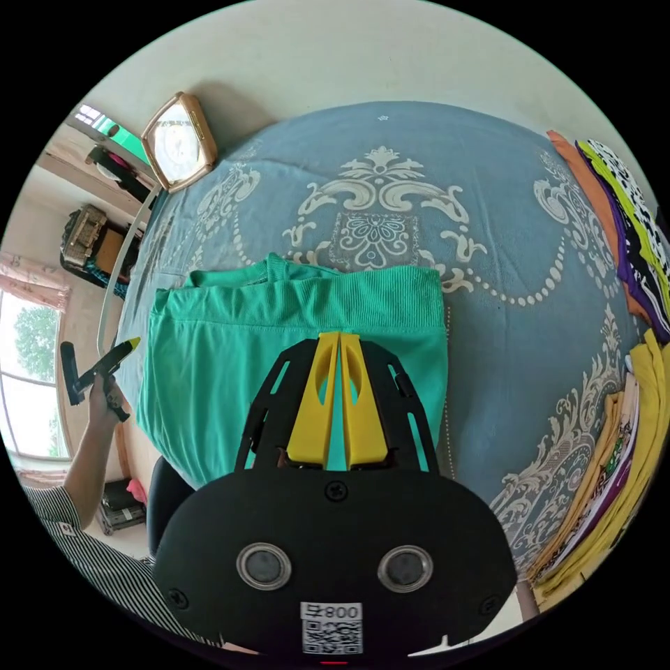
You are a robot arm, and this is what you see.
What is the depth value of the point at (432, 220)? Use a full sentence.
Seen from the camera, the point at (432, 220) lies at a depth of 9.9 inches.

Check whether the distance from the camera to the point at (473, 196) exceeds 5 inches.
Yes.

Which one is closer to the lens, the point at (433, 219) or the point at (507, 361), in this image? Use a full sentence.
Between the point at (433, 219) and the point at (507, 361), the one more in the foreground is the point at (507, 361).

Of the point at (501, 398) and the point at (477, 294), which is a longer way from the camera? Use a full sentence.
Comparing the point at (477, 294) and the point at (501, 398), the more distant object is the point at (477, 294).

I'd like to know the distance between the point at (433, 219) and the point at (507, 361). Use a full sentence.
The distance from the point at (433, 219) to the point at (507, 361) is 9.3 inches.

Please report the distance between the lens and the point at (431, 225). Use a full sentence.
Along the camera's viewing axis, the point at (431, 225) is 9.9 inches out.

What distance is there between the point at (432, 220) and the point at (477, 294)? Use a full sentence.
The segment joining the point at (432, 220) and the point at (477, 294) has a length of 5.3 inches.

